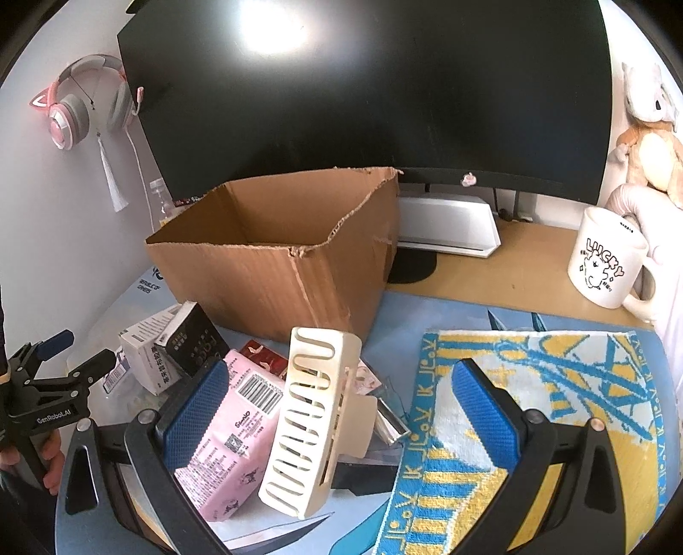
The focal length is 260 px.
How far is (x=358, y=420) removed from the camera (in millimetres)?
140

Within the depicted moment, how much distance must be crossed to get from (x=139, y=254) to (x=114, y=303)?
0.370ft

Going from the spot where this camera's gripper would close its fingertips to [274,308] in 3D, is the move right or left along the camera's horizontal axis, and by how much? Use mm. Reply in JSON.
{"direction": "left", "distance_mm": 46}

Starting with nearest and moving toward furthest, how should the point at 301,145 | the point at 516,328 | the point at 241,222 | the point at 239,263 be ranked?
the point at 239,263, the point at 516,328, the point at 301,145, the point at 241,222

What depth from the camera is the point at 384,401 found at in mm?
163

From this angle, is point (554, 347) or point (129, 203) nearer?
point (554, 347)

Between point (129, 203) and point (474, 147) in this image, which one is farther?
point (129, 203)

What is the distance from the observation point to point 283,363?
0.603 feet

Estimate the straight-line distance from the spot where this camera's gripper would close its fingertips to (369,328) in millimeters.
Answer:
84

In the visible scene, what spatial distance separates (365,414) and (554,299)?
22.9cm

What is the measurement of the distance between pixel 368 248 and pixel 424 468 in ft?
0.502

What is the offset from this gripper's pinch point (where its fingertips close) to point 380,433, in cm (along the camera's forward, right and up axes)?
(1.1, 2.4, -5.4)

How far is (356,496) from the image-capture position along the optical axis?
120mm

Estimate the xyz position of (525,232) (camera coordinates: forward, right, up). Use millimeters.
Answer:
(312, 272, 75)

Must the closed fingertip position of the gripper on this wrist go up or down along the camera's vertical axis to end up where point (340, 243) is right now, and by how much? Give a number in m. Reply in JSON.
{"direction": "up", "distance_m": 0.060}

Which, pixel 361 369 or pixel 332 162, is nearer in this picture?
pixel 361 369

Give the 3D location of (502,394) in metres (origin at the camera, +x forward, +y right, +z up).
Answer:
(0.072, 0.055, -0.038)

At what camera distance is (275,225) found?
1.094 ft

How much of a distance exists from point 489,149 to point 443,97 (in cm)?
6.7

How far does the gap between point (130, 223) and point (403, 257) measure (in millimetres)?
485

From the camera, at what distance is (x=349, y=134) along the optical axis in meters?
0.236

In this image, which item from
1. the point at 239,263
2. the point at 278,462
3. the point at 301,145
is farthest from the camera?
the point at 301,145

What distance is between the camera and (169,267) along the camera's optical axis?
209 millimetres

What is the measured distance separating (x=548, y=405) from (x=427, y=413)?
9.5 centimetres

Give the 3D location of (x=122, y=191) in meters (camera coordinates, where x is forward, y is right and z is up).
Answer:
(0.338, -0.399, 0.171)

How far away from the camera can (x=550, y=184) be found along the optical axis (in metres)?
0.194

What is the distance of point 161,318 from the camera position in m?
0.197
